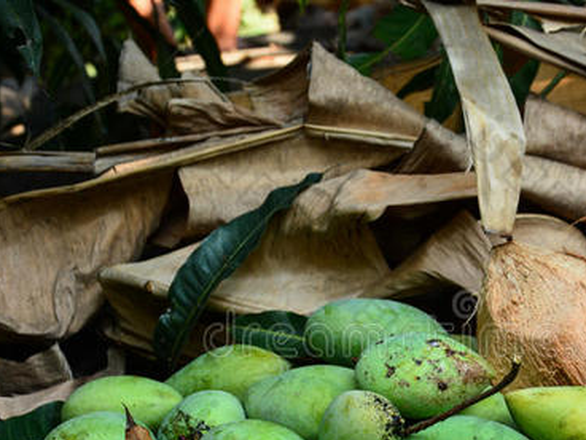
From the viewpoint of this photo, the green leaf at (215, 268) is 92 cm away.
